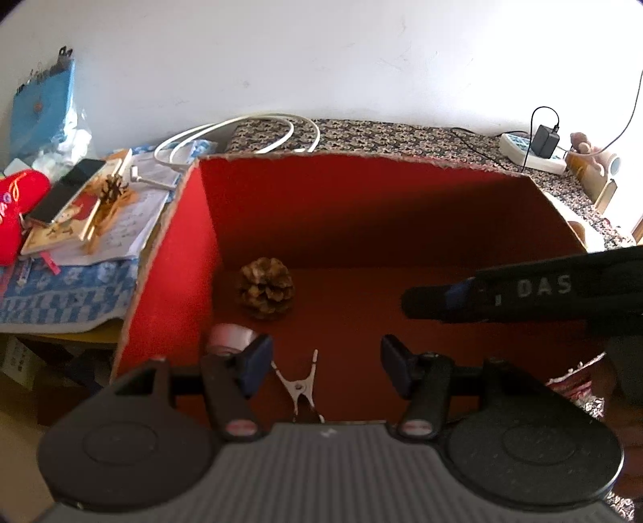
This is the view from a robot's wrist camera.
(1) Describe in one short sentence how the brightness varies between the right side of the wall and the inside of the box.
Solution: The right side of the wall is very bright, while the inside of the box is partly in shadow.
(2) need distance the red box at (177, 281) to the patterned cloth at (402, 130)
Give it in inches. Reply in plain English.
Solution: ~20.7 in
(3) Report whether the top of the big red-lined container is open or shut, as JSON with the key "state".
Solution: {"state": "open"}
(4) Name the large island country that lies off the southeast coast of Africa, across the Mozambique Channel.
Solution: Madagascar
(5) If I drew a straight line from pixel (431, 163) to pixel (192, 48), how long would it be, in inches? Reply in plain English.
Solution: Estimated: 20.2 in.
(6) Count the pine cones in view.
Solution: One pine cone
